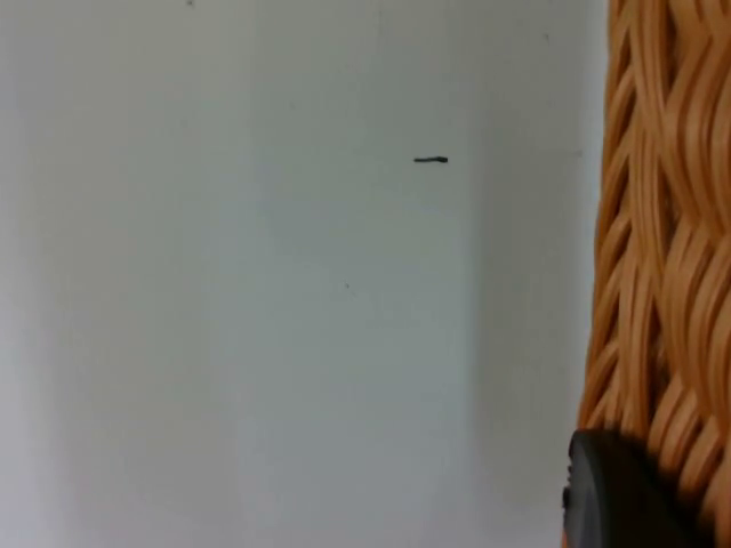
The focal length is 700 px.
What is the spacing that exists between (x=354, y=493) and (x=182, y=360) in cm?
9.2

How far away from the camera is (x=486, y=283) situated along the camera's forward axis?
0.938 feet

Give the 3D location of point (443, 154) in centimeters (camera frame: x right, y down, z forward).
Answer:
(2.8, -5.0, 26.4)

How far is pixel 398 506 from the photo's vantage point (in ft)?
0.965

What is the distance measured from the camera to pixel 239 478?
0.859 ft

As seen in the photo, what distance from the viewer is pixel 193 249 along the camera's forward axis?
23.6cm

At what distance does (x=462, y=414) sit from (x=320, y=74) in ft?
0.492

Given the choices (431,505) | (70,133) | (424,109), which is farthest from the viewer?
(431,505)

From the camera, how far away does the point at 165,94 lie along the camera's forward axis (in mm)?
222

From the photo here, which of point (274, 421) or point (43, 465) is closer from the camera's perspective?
point (43, 465)

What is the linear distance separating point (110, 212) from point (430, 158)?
0.376 feet

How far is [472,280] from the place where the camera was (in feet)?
0.928

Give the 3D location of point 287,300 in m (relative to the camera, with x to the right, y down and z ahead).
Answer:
(-0.030, 0.005, 0.253)

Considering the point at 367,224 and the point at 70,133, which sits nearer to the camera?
the point at 70,133

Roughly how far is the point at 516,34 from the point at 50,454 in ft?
0.728

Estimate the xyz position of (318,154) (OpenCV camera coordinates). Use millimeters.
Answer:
(-18, -46, 246)

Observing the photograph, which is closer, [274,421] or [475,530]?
[274,421]

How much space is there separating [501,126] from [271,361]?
0.413ft

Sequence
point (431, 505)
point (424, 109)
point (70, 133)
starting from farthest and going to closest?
point (431, 505), point (424, 109), point (70, 133)

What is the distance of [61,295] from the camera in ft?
0.730

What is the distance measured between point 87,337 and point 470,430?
0.522ft

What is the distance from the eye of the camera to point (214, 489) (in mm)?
259

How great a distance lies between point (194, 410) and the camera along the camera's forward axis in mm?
249
